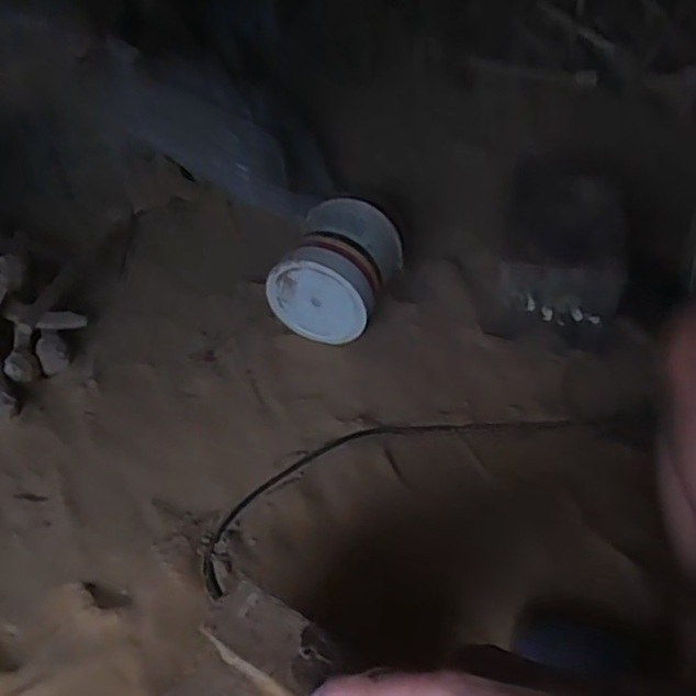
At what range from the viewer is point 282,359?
3.416 ft

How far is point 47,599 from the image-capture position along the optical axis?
0.748 m

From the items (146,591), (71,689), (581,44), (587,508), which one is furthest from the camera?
(581,44)

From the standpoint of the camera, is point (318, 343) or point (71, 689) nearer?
point (71, 689)

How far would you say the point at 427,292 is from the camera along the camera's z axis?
113.0cm

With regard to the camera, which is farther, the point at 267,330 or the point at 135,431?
the point at 267,330

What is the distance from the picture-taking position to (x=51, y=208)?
3.889 ft

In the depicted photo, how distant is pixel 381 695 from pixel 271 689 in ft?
0.647

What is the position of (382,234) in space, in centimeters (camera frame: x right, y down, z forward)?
(5.8, -19.1, 106.8)

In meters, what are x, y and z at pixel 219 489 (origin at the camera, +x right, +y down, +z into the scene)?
(-0.175, 0.191, 0.862)

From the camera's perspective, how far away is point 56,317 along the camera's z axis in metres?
1.040

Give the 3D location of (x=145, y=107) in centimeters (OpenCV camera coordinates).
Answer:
(-36.5, -43.4, 114.5)

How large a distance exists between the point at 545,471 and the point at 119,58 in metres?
0.965

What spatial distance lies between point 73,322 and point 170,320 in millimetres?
155

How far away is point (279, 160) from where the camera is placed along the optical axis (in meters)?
1.234

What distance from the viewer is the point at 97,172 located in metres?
1.209

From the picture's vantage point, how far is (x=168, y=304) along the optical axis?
1.124 m

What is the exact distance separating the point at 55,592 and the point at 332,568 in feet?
1.080

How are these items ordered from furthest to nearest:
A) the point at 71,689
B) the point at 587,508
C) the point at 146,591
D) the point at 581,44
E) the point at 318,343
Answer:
the point at 581,44
the point at 318,343
the point at 587,508
the point at 146,591
the point at 71,689

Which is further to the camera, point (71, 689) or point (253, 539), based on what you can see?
point (253, 539)

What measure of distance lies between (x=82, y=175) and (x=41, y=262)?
0.191 m

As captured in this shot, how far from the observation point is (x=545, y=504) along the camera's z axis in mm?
869

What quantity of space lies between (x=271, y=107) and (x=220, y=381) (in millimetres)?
576
